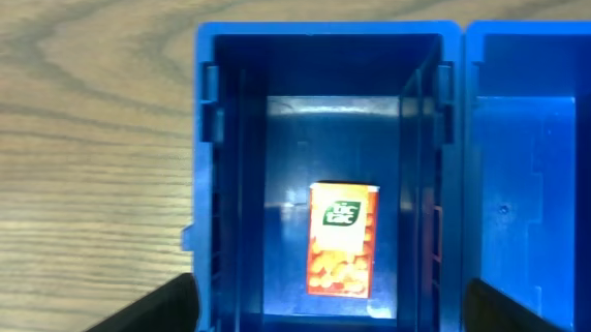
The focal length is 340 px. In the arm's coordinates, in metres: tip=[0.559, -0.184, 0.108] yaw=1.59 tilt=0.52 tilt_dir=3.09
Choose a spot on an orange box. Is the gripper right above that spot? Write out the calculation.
Orange box: at (343, 202)
Going straight down, the gripper lands at: (327, 255)
Error right in the image ≈ 0.007 m
Error up in the image ≈ 0.026 m
Image right, in the arm's axes = (cos(yaw), sin(yaw)) = (cos(1.59), sin(1.59)) = (-0.019, 1.000)
Image up, in the arm's axes = (-sin(yaw), cos(yaw)) = (-1.000, -0.019)
Move = error right × image right + error up × image up = 0.007 × (-0.019, 1.000) + 0.026 × (-1.000, -0.019) = (-0.026, 0.007) m
Goal = tip + move = (0.559, -0.184) + (-0.026, 0.007) = (0.533, -0.177) m
Distance to move = √((-0.026)² + 0.007²) = 0.027 m
Lined up (within 0.02 m)? 0.027 ≥ 0.02, so no
